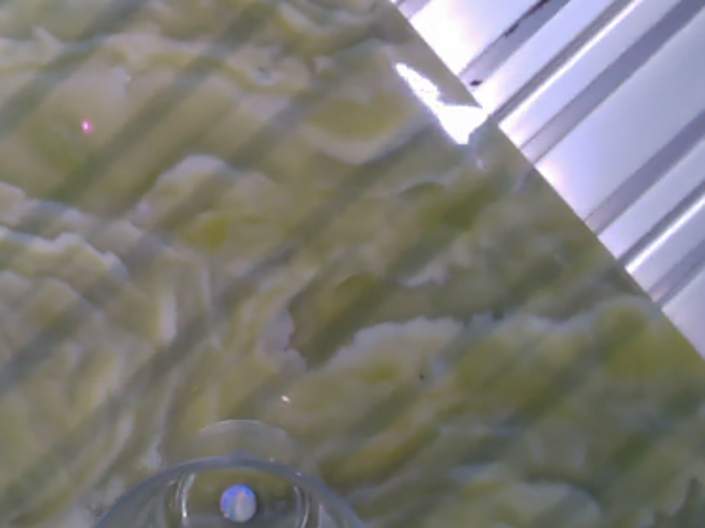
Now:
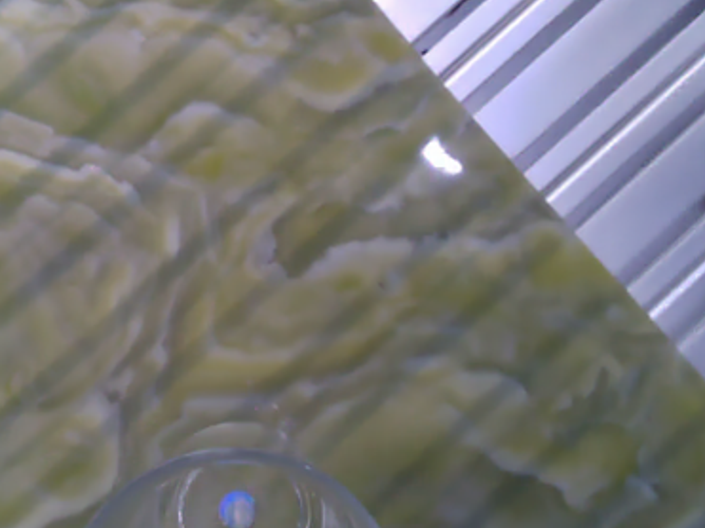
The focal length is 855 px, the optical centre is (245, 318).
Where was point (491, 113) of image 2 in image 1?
[555, 162]
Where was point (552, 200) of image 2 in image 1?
[632, 270]
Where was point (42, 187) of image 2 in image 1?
[12, 261]
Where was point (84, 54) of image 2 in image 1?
[58, 99]
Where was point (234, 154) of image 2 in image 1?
[241, 219]
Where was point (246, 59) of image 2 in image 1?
[254, 101]
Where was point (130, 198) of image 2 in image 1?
[116, 273]
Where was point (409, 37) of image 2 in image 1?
[455, 67]
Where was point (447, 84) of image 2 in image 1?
[503, 125]
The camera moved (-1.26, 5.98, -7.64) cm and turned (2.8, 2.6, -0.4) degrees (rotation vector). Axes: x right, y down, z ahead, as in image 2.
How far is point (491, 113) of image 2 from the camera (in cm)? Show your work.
Same point in image 1: (555, 162)
Lens distortion: small
Without the rotation = (555, 162) rotated by (-2.8, -2.6, 0.4) degrees = (511, 209)
Parallax in y = 209 − 113 = 96 px
Pixels from centre = 209 − 318 = -109 px
Depth = (focal length × move down − pixels from centre × move ahead) ÷ parallax = (855 × 5.98 − (-109) × (-7.64)) ÷ 96 = (5112.9 − 832.76) ÷ 96 = 4280.14 ÷ 96 = 44.6 cm
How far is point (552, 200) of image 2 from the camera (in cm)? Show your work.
Same point in image 1: (632, 270)
Lens distortion: small
Without the rotation = (632, 270) rotated by (-2.8, -2.6, 0.4) degrees = (586, 315)
Parallax in y = 315 − 200 = 115 px
Pixels from centre = 315 − 318 = -3 px
Depth = (focal length × move down − pixels from centre × move ahead) ÷ parallax = (855 × 5.98 − (-3) × (-7.64)) ÷ 115 = (5112.9 − 22.92) ÷ 115 = 5089.98 ÷ 115 = 44.3 cm
